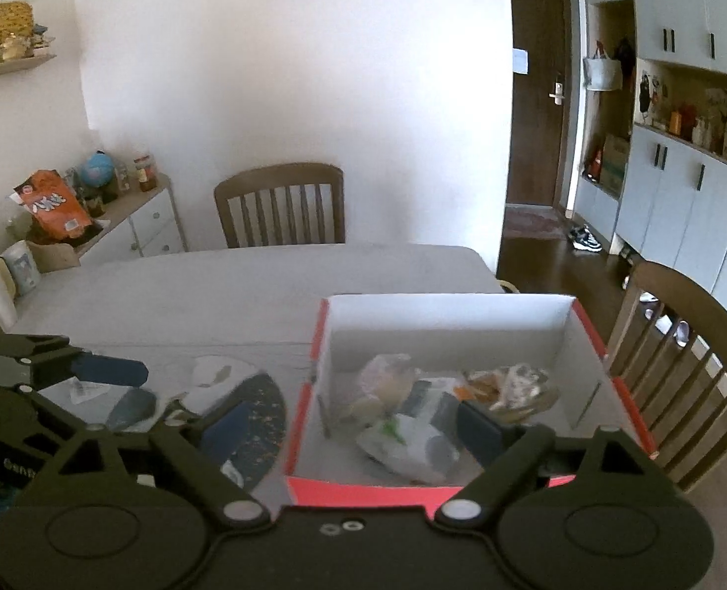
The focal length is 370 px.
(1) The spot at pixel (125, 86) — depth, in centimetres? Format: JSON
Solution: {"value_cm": 96.9}
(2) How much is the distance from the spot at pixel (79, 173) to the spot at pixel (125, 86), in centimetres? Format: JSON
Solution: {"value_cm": 35.7}
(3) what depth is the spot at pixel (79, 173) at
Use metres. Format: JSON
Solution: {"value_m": 0.998}
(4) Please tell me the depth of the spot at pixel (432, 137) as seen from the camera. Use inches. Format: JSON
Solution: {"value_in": 44.4}
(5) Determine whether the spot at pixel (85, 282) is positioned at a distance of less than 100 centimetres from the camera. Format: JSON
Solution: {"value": true}
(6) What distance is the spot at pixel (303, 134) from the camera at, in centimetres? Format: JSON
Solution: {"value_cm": 112.7}
